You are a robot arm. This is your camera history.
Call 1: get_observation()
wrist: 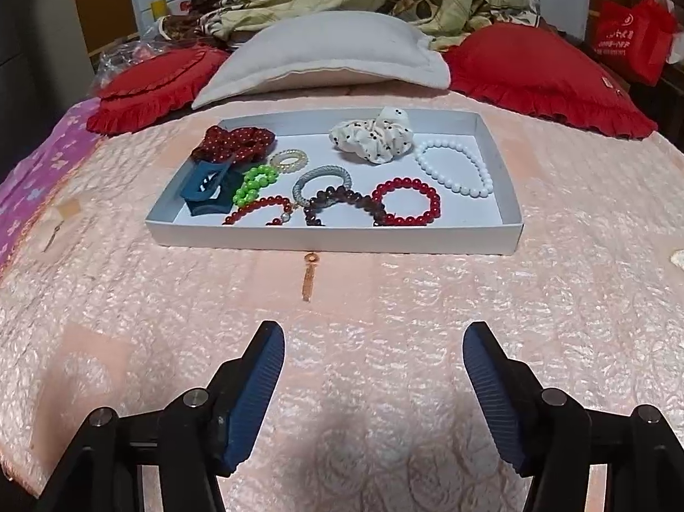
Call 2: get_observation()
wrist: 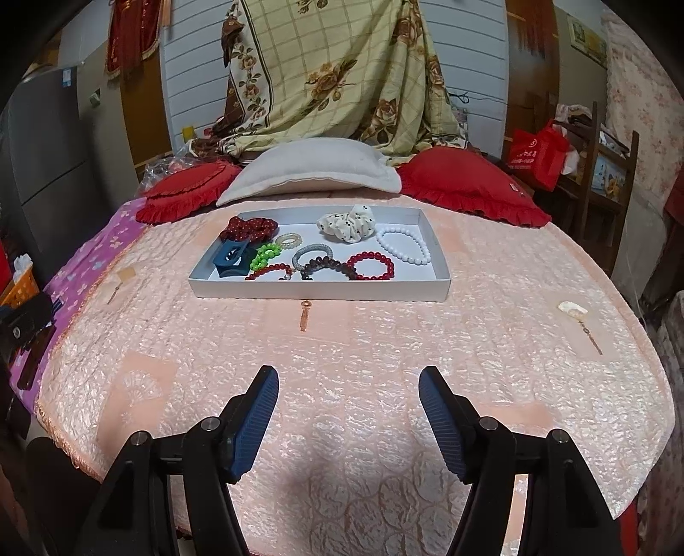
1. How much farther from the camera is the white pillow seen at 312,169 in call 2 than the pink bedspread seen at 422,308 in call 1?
27.5 cm
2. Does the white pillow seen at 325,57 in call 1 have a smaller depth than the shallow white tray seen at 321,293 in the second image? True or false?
False
